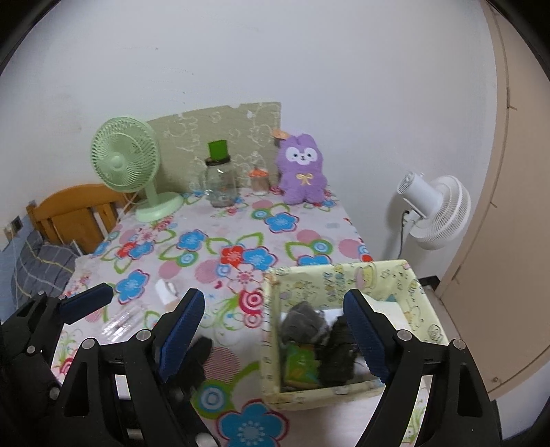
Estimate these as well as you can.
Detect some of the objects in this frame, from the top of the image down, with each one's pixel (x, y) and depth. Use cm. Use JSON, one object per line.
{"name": "green desk fan", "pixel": [125, 155], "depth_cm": 39.3}
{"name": "purple plush toy", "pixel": [299, 160], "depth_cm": 55.9}
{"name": "glass jar", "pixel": [259, 177], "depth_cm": 60.5}
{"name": "glass jar", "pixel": [220, 189], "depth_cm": 55.8}
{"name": "white fan", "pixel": [441, 207], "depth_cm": 53.0}
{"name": "yellow storage box", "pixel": [325, 287], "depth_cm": 26.2}
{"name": "small white object", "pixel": [166, 291], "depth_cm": 32.5}
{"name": "clear plastic package", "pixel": [130, 318], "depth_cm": 29.0}
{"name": "gray cloth", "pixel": [303, 324], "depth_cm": 23.2}
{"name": "green snack package", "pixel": [300, 370], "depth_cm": 20.2}

